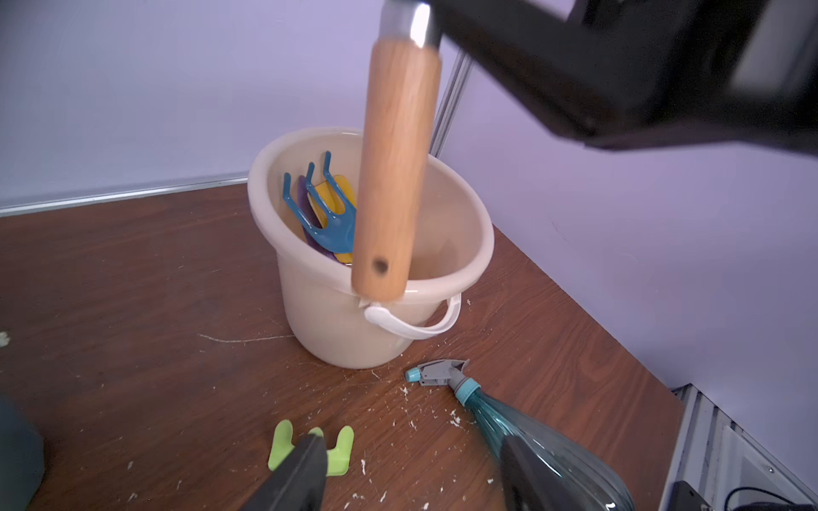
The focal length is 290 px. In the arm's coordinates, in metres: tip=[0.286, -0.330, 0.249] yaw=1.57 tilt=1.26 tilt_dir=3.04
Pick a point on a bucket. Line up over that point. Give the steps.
Bucket: pixel (356, 334)
Going straight down, the gripper lands: below the image
Offset right in the image ≈ -0.009 m
Offset up in the image ≈ 0.115 m
Image right, in the arm's axes = (cos(yaw), sin(yaw)) = (cos(1.57), sin(1.57)) = (0.001, 1.000)
Image up, in the arm's axes = (-sin(yaw), cos(yaw)) = (-1.000, 0.001)
Move = offset right × image right + offset up × image up = -0.009 × (0.001, 1.000) + 0.115 × (-1.000, 0.001) = (-0.115, -0.009) m
New position = tip + move = (0.286, -0.330) + (-0.115, -0.009) = (0.171, -0.339) m
Length of the move = √((-0.115)² + (-0.009)²) = 0.115 m
Lined up before the move (within 0.02 m)? 0.115 ≥ 0.02, so no
